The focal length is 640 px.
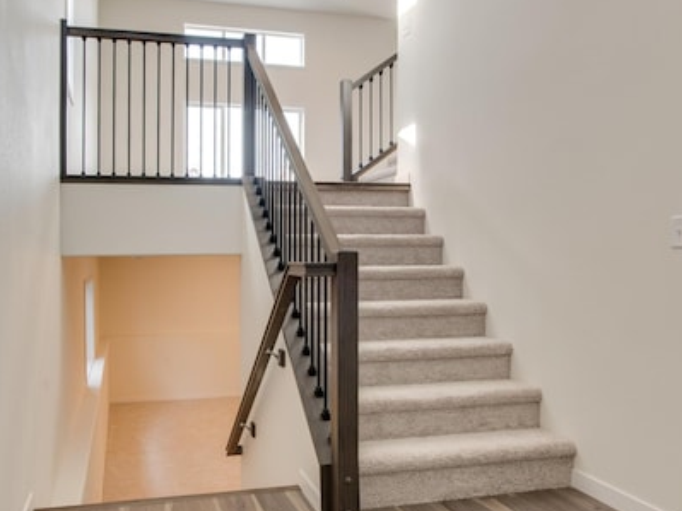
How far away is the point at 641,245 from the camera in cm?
259

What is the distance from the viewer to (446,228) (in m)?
4.31

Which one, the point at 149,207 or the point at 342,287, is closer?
the point at 342,287

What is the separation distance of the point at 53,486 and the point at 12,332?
5.43ft

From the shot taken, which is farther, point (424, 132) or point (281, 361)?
point (424, 132)

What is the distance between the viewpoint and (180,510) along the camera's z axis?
264 cm

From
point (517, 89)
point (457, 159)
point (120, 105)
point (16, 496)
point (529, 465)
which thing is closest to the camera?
point (16, 496)

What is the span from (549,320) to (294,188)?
1.44 meters

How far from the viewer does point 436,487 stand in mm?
2760

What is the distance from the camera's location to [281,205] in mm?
3634

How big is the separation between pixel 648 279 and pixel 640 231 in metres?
0.19

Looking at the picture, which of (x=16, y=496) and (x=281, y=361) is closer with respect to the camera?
(x=16, y=496)

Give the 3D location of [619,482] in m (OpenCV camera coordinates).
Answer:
(1.16, 0.95, 2.68)

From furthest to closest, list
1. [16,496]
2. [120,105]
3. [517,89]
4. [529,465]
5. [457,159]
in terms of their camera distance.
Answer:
[120,105]
[457,159]
[517,89]
[529,465]
[16,496]

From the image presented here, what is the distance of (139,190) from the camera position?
14.7 feet

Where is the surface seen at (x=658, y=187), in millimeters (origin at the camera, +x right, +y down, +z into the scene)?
(1221, -262, 2513)

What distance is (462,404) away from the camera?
3.09 metres

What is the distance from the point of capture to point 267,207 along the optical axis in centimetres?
411

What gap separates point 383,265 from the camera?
424 centimetres

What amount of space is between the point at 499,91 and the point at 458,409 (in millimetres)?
1769

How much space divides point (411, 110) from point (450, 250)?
4.05 ft

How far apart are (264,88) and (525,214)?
1.74 metres

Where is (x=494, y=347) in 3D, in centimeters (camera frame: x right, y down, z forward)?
(82, 50, 346)
